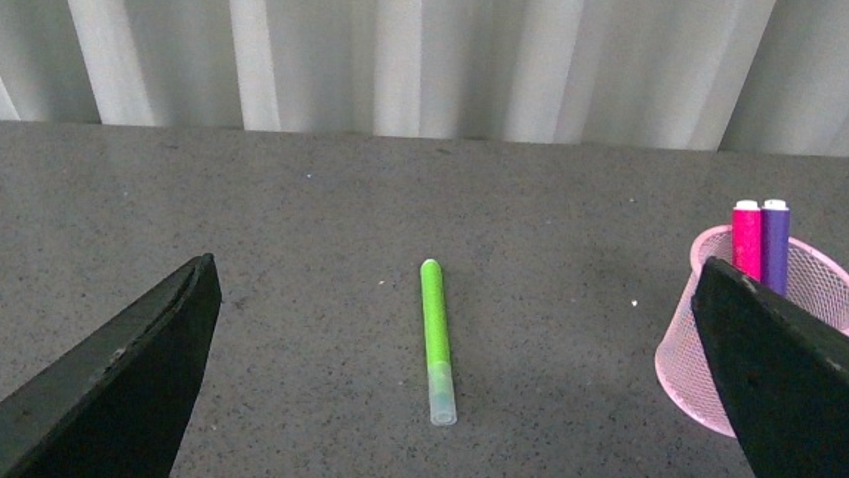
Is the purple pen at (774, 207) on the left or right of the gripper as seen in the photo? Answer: right
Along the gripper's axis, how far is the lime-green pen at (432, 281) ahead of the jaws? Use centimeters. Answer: around 26.5 centimeters
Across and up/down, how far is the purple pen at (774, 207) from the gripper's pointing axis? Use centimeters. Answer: 21.3 centimeters right, 12.9 centimeters down
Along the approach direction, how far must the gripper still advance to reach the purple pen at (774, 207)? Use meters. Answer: around 0.205 meters
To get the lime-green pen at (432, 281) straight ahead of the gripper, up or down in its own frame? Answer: down
